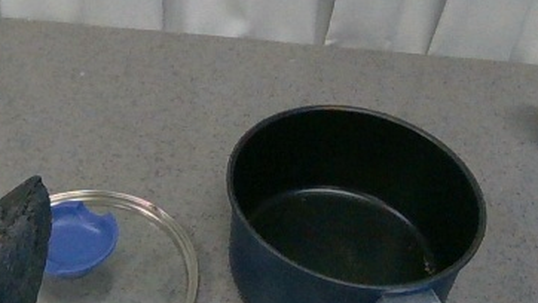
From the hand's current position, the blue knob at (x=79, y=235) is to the left.
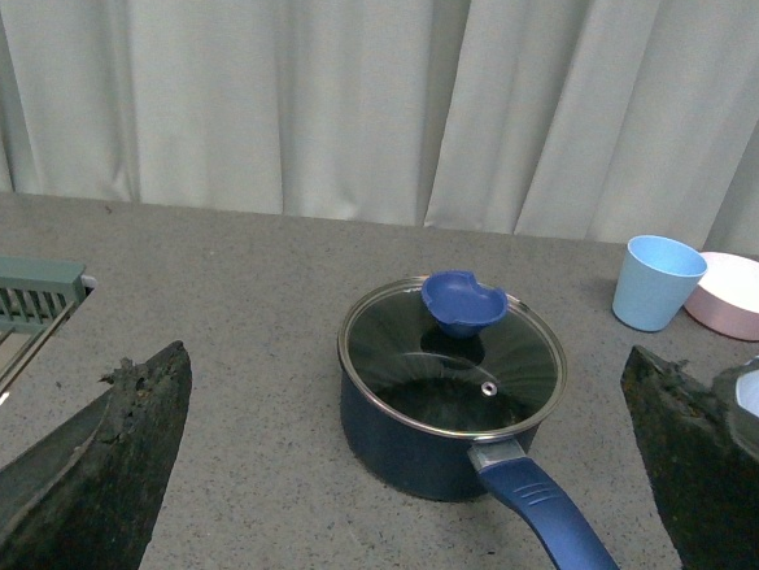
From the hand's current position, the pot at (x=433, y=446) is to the right.
